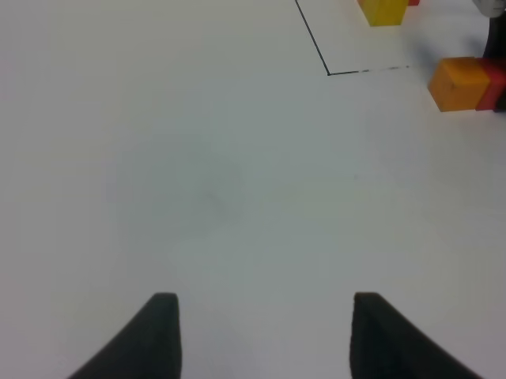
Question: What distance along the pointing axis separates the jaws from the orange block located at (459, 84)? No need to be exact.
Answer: ~15 inches

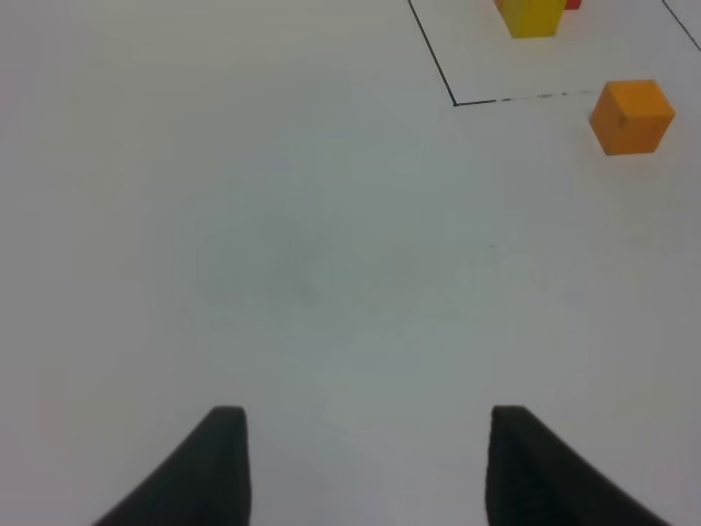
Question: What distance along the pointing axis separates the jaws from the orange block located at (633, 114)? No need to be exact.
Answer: ~16 inches

